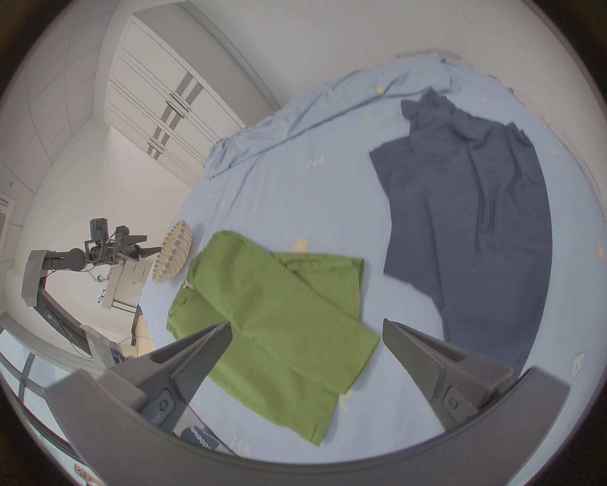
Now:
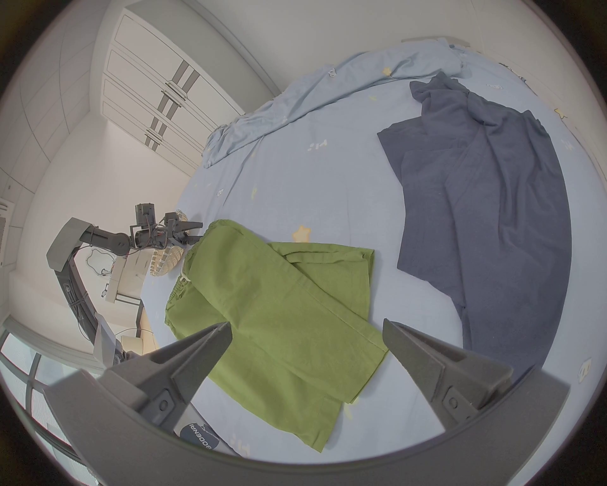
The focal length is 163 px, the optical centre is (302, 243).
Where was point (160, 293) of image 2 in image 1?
[162, 300]
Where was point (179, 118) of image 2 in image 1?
[182, 128]
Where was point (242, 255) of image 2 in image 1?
[246, 264]
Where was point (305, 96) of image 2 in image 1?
[303, 114]
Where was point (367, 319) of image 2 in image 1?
[358, 319]
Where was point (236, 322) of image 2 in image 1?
[239, 325]
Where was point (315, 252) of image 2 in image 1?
[312, 261]
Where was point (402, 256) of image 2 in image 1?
[388, 263]
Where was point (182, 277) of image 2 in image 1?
[185, 285]
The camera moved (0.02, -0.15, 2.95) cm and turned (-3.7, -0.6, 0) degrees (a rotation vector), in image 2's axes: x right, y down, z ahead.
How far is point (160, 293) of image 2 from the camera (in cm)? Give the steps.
In image 1: (162, 300)
Lens distortion: too large to triangulate
Estimated depth ≈ 54.5 cm
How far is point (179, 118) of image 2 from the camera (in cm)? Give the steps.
In image 1: (182, 128)
Lens distortion: too large to triangulate
Estimated depth ≈ 104.4 cm
